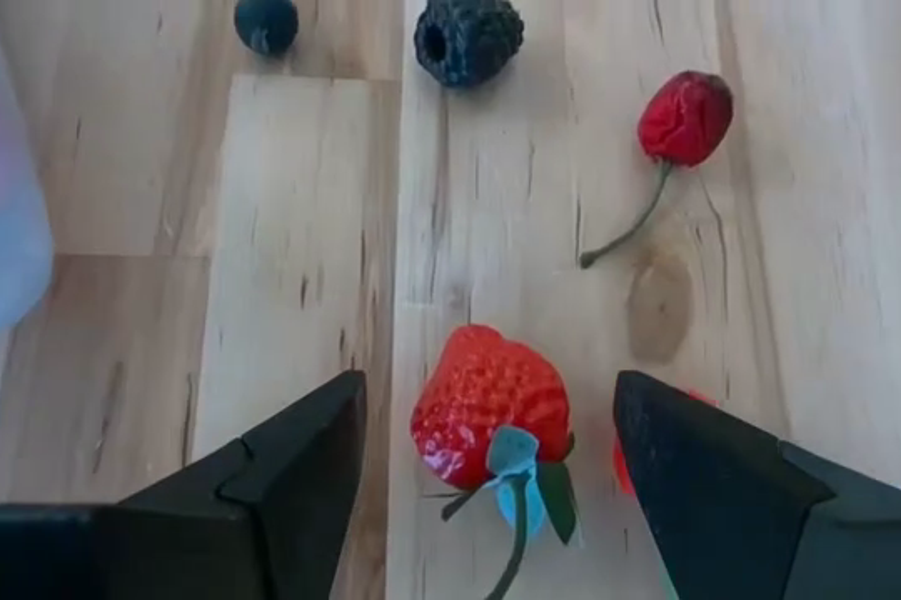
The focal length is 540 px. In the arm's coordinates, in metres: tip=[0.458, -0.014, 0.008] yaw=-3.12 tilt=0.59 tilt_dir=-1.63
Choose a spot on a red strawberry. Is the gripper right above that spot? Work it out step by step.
Red strawberry: pixel (494, 385)
Where the gripper would land: (502, 398)
Gap right in the image ≈ -0.002 m
Gap up in the image ≈ 0.002 m
Image right, in the arm's axes = (cos(yaw), sin(yaw)) = (cos(-3.12), sin(-3.12)) = (-1.000, -0.022)
Image up, in the arm's axes = (-sin(yaw), cos(yaw)) = (0.022, -1.000)
Move = gap right × image right + gap up × image up = -0.002 × (-1.000, -0.022) + 0.002 × (0.022, -1.000) = (0.002, -0.002) m
New position = tip + move = (0.458, -0.014) + (0.002, -0.002) = (0.460, -0.016) m
Distance to move = √(0.002² + (-0.002)²) = 0.003 m
Lined up (within 0.02 m)? 0.003 < 0.02, so yes
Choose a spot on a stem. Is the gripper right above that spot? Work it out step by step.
Stem: pixel (588, 257)
Where the gripper would land: (502, 398)
Gap right in the image ≈ 0.025 m
Gap up in the image ≈ 0.036 m
Image right, in the arm's axes = (cos(yaw), sin(yaw)) = (cos(-3.12), sin(-3.12)) = (-1.000, -0.022)
Image up, in the arm's axes = (-sin(yaw), cos(yaw)) = (0.022, -1.000)
Move = gap right × image right + gap up × image up = 0.025 × (-1.000, -0.022) + 0.036 × (0.022, -1.000) = (-0.024, -0.037) m
New position = tip + move = (0.458, -0.014) + (-0.024, -0.037) = (0.434, -0.051) m
Distance to move = √((-0.024)² + (-0.037)²) = 0.044 m
Lined up (within 0.02 m)? 0.044 ≥ 0.02, so no
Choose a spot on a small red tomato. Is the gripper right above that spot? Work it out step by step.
Small red tomato: pixel (684, 124)
Where the gripper would land: (502, 398)
Gap right in the image ≈ 0.045 m
Gap up in the image ≈ 0.064 m
Image right, in the arm's axes = (cos(yaw), sin(yaw)) = (cos(-3.12), sin(-3.12)) = (-1.000, -0.022)
Image up, in the arm's axes = (-sin(yaw), cos(yaw)) = (0.022, -1.000)
Move = gap right × image right + gap up × image up = 0.045 × (-1.000, -0.022) + 0.064 × (0.022, -1.000) = (-0.044, -0.065) m
New position = tip + move = (0.458, -0.014) + (-0.044, -0.065) = (0.414, -0.079) m
Distance to move = √((-0.044)² + (-0.065)²) = 0.078 m
Lined up (within 0.02 m)? 0.078 ≥ 0.02, so no
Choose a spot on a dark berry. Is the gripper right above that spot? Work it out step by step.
Dark berry: pixel (469, 30)
Where the gripper would land: (502, 398)
Gap right in the image ≈ -0.006 m
Gap up in the image ≈ 0.084 m
Image right, in the arm's axes = (cos(yaw), sin(yaw)) = (cos(-3.12), sin(-3.12)) = (-1.000, -0.022)
Image up, in the arm's axes = (-sin(yaw), cos(yaw)) = (0.022, -1.000)
Move = gap right × image right + gap up × image up = -0.006 × (-1.000, -0.022) + 0.084 × (0.022, -1.000) = (0.008, -0.084) m
New position = tip + move = (0.458, -0.014) + (0.008, -0.084) = (0.466, -0.098) m
Distance to move = √(0.008² + (-0.084)²) = 0.084 m
Lined up (within 0.02 m)? 0.084 ≥ 0.02, so no
